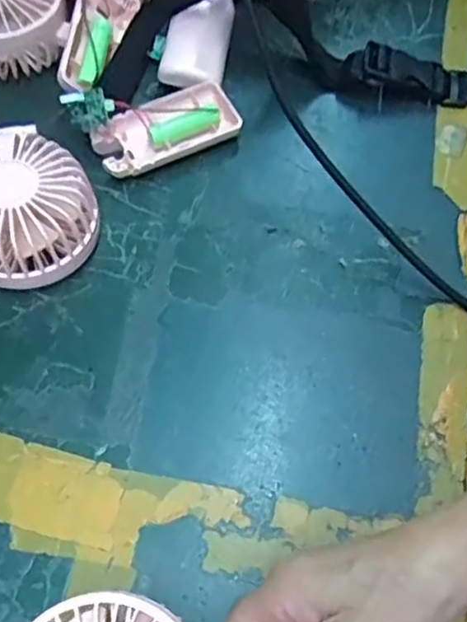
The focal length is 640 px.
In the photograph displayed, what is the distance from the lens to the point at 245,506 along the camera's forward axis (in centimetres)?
32.7

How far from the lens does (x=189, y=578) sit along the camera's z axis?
1.005 feet

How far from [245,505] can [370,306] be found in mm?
144

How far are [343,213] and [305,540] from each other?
20.9 cm

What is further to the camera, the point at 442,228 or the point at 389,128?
the point at 389,128

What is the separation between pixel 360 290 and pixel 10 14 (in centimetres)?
29.1

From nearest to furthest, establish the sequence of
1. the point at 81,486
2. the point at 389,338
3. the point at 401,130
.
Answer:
1. the point at 81,486
2. the point at 389,338
3. the point at 401,130

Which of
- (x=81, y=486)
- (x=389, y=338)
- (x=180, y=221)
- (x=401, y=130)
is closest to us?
(x=81, y=486)

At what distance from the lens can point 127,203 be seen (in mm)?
428

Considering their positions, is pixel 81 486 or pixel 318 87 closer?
pixel 81 486

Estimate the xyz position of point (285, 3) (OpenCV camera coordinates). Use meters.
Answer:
(0.034, -0.199, 0.452)

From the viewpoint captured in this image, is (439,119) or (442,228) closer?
(442,228)

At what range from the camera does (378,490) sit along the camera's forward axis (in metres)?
0.33

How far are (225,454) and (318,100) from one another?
271 millimetres

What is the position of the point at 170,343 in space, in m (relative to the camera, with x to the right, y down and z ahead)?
(-0.037, 0.020, 0.375)

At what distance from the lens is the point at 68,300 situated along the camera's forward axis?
1.281 feet

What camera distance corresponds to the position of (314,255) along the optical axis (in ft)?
1.34

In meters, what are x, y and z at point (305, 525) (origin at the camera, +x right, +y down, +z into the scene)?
(0.037, 0.111, 0.322)

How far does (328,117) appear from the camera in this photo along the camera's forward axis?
46.8 cm

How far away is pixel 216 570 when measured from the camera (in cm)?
30.9

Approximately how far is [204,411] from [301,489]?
0.227ft

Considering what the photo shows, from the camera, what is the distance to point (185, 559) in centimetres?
31.2

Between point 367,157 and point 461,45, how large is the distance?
126 mm
